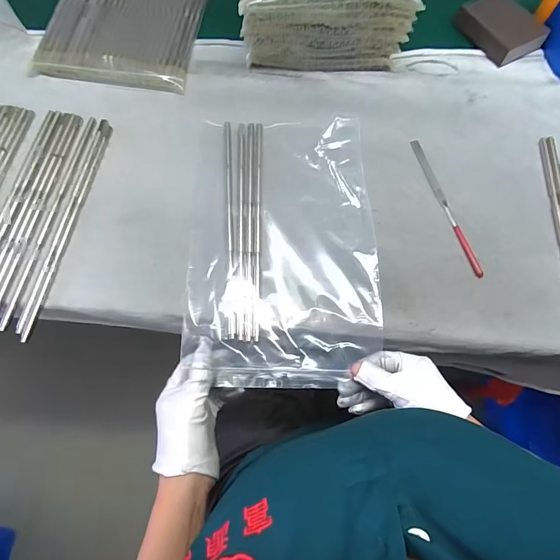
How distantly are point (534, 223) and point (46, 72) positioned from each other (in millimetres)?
601

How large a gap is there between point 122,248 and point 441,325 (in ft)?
1.12

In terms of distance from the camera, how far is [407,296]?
38.5cm

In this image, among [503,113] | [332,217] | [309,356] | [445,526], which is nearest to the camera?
[445,526]

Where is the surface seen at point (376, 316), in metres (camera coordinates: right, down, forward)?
(0.097, 0.037, 0.375)

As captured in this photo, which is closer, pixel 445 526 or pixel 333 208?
pixel 445 526

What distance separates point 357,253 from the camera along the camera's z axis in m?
0.40

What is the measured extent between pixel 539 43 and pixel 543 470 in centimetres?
50.1

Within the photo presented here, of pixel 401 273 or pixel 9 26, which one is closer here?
pixel 401 273

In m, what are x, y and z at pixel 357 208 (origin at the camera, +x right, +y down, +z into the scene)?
(0.085, -0.079, 0.412)

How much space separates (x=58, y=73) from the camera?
461 millimetres

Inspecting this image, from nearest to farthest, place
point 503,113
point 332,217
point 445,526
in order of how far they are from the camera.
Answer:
point 445,526 → point 332,217 → point 503,113

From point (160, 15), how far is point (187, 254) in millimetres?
331

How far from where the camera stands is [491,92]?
0.46m

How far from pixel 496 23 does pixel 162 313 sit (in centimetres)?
52.8

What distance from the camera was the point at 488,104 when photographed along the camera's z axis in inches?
17.99

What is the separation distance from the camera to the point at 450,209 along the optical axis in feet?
1.36

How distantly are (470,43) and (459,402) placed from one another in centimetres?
45.4

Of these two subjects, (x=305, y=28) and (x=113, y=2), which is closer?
(x=305, y=28)

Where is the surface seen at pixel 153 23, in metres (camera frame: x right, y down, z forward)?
(-0.162, -0.330, 0.479)

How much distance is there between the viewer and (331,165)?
0.42 metres

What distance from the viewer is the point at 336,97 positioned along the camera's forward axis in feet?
1.48

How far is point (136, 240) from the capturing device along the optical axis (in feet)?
1.32
